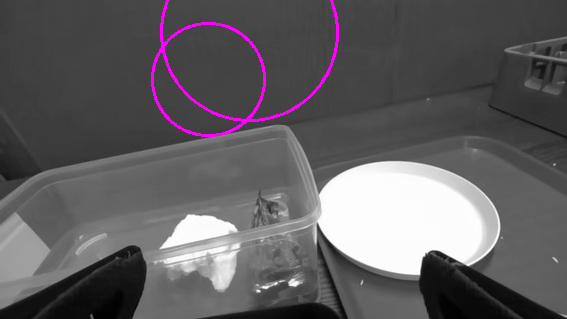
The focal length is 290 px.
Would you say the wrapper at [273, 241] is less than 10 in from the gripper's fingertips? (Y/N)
Y

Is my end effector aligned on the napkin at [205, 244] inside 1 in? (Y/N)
N

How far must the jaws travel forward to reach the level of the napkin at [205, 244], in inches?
3.3 in

